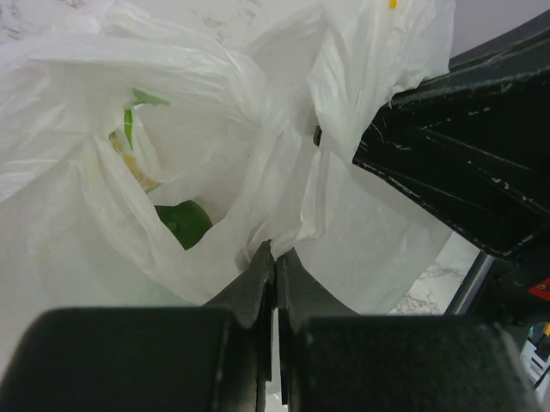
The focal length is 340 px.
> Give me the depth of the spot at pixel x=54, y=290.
It's about 0.291 m away.
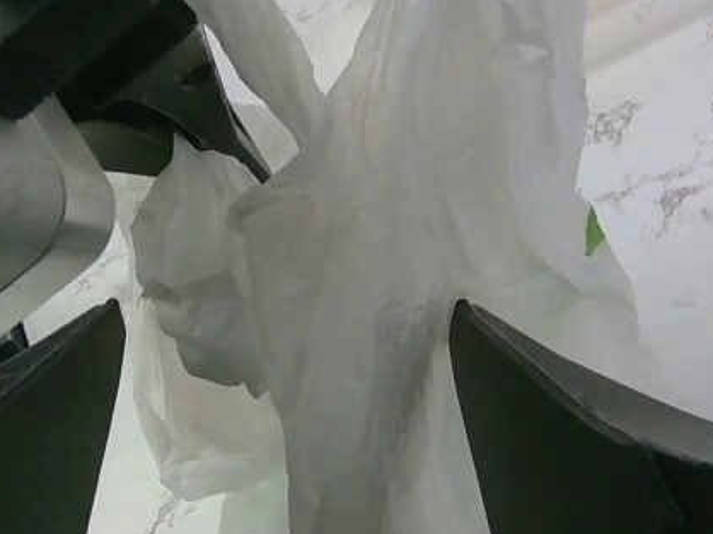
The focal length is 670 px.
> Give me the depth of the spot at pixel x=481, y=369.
It's about 0.131 m away.
